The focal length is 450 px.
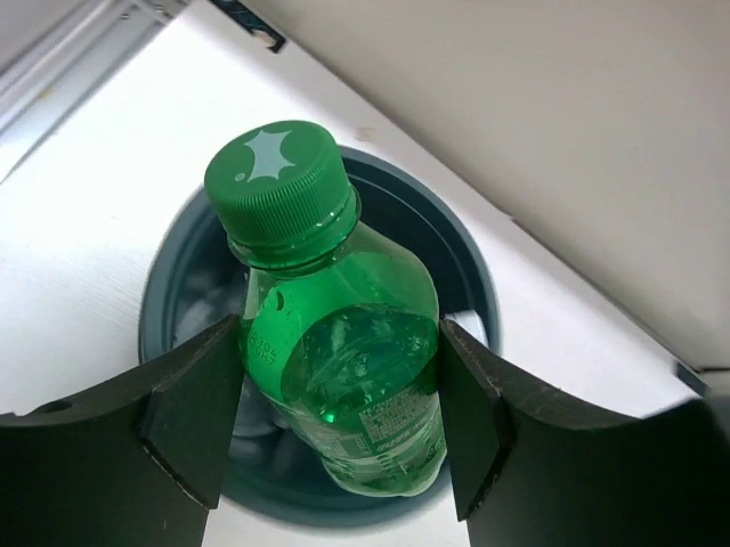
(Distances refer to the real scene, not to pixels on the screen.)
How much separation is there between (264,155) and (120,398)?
5.5 cm

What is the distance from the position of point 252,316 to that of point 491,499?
7.2 centimetres

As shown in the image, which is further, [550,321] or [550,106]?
[550,321]

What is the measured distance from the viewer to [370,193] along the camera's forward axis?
308mm

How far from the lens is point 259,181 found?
91 millimetres

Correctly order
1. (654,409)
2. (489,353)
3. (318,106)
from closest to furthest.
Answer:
(489,353) → (318,106) → (654,409)

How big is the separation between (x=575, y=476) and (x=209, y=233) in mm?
230

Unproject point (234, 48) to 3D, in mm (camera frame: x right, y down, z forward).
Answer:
(-154, -289, 559)

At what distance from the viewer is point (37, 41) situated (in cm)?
47.4

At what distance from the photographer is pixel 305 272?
107 mm

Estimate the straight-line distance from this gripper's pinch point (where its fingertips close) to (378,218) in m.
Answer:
0.19

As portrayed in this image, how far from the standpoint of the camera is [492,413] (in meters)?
0.08

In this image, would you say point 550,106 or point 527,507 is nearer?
point 527,507

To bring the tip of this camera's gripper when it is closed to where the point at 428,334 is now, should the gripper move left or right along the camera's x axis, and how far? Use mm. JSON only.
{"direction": "right", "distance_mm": 26}

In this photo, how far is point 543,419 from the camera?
0.215ft

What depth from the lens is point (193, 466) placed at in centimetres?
10.0

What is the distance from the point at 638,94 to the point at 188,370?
56.6 centimetres

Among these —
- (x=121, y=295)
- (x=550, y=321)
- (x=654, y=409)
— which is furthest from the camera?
(x=654, y=409)

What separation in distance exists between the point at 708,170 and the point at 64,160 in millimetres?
717

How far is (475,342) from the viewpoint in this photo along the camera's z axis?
118mm

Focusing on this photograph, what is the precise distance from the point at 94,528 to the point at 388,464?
0.326 ft

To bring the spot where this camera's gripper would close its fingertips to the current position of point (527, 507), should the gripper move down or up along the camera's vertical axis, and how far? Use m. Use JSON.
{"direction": "down", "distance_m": 0.019}

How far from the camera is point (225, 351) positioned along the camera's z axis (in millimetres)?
123

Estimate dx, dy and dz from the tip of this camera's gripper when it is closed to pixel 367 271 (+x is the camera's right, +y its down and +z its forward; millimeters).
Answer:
(8, -18, -34)

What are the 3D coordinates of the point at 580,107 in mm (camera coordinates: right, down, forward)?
(266, -202, 527)

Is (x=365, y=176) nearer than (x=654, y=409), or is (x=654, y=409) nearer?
(x=365, y=176)

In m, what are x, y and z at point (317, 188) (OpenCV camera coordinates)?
(-0.008, -0.018, 0.092)
